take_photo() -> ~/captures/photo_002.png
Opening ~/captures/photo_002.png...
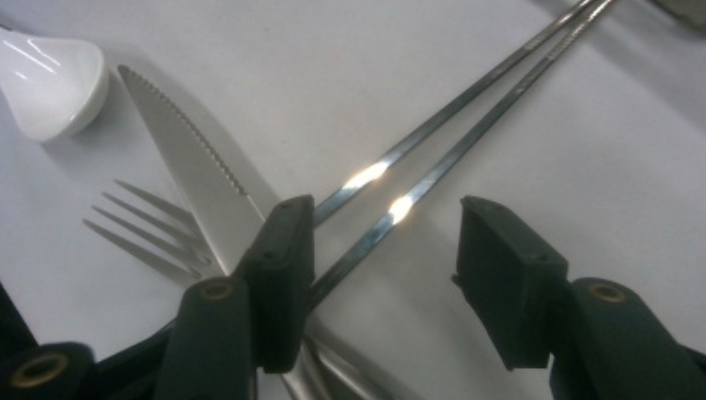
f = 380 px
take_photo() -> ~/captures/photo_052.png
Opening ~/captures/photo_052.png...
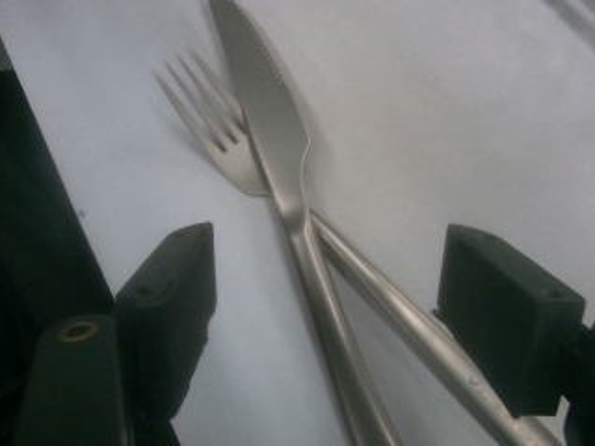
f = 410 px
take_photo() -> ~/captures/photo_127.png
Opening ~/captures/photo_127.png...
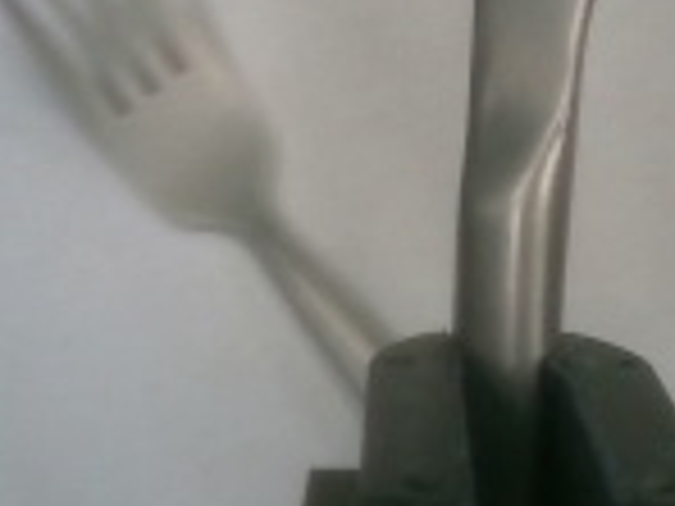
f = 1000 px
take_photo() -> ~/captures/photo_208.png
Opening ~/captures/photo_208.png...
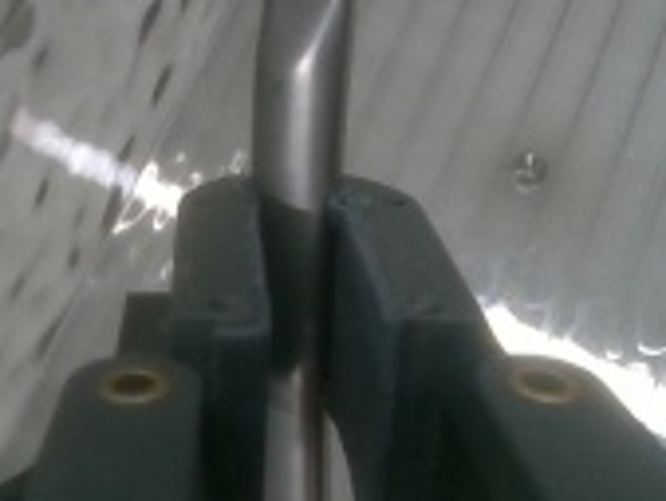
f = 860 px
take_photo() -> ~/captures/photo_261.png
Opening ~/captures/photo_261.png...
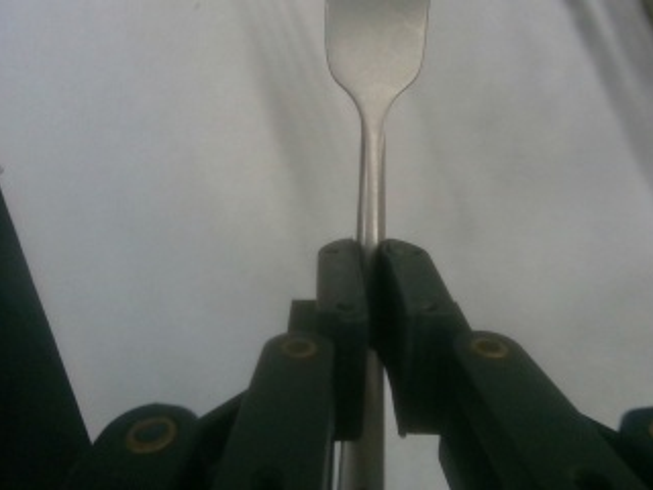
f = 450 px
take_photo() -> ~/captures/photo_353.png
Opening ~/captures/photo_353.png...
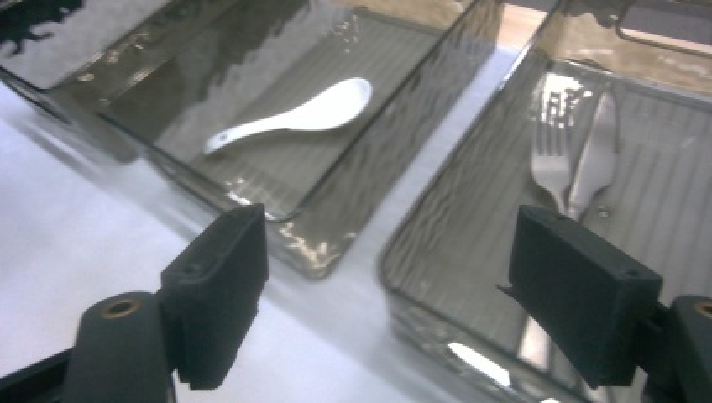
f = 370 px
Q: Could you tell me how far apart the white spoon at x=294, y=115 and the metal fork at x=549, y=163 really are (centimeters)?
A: 18.3 cm
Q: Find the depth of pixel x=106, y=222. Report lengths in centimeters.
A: 26.2 cm
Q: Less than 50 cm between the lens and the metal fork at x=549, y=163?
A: yes
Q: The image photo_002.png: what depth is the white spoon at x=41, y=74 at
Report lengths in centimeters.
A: 14.9 cm
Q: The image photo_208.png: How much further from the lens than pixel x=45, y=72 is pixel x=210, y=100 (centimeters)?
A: 6.2 cm
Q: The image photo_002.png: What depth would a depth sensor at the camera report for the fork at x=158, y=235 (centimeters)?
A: 14.2 cm
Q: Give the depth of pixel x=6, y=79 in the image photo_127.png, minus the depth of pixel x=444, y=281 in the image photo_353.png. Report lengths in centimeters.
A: -3.0 cm
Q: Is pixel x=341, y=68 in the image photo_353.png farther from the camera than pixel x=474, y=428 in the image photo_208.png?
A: yes
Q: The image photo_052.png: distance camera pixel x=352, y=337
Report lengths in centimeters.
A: 14.1 cm
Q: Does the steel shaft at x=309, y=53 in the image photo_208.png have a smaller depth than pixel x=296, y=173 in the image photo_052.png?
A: yes
